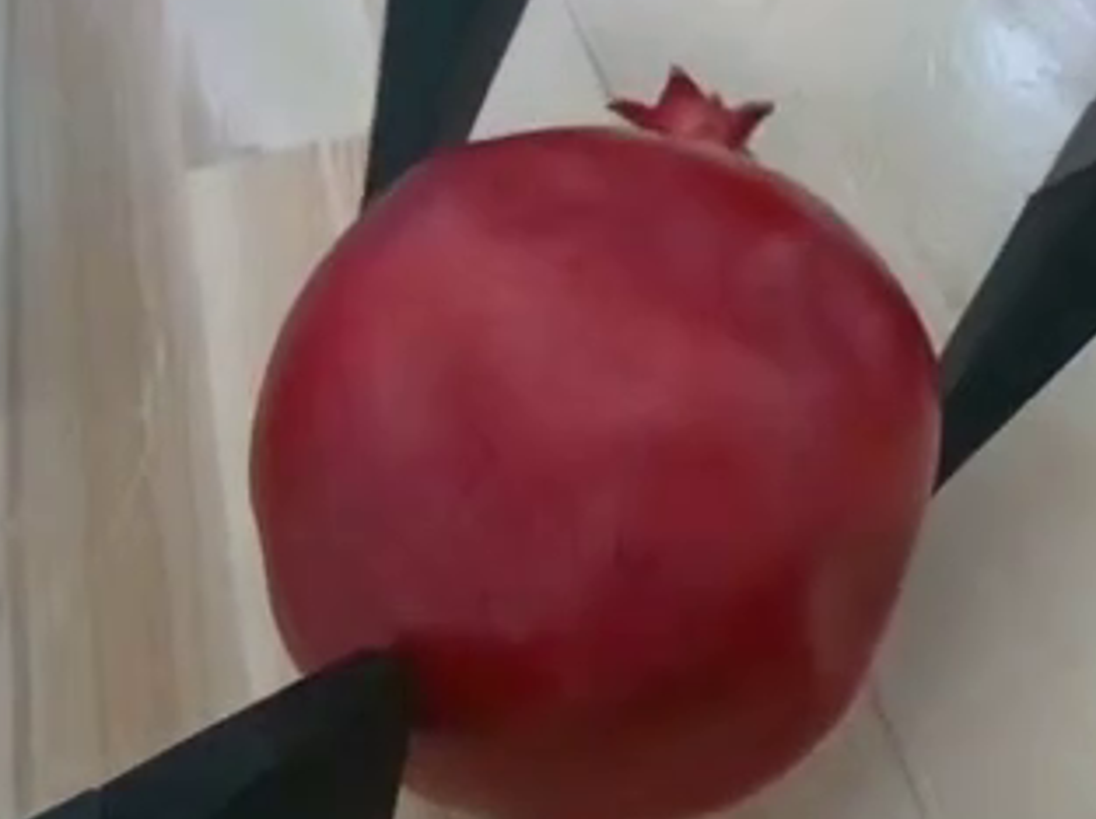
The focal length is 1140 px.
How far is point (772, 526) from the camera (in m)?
0.103
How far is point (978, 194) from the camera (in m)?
0.222
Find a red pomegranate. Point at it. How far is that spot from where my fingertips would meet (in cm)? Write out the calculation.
Where the fingertips would meet: at (785, 700), depth ≈ 11.0 cm
Red pomegranate: at (597, 418), depth ≈ 10.0 cm
Forward = object depth - fingertip depth = 10.0 - 11.0 = -1.0 cm
Right of the fingertips ≈ -1.7 cm
Down from the fingertips ≈ -2.6 cm
Straight-line distance = √(forward² + right² + down²) = √((-1.0)² + (-1.7)² + (-2.6)²) = 3.3 cm
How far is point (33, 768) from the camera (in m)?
0.160
